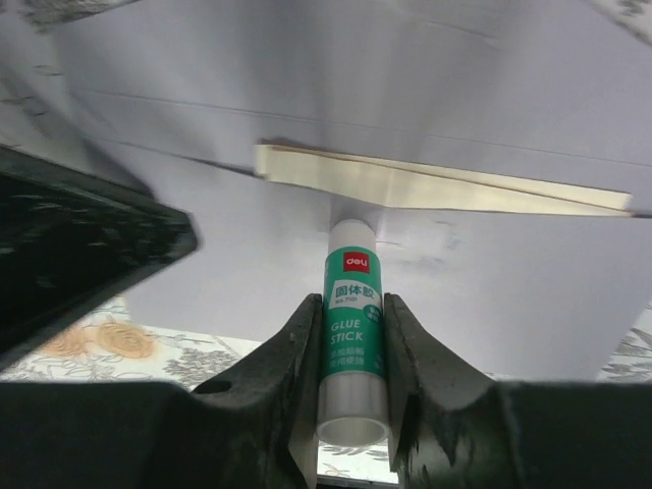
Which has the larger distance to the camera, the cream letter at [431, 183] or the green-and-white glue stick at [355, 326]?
The cream letter
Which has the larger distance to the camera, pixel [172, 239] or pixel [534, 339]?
Pixel [534, 339]
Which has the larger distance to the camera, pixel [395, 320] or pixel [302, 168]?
Pixel [302, 168]
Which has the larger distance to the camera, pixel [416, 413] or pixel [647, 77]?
Pixel [647, 77]
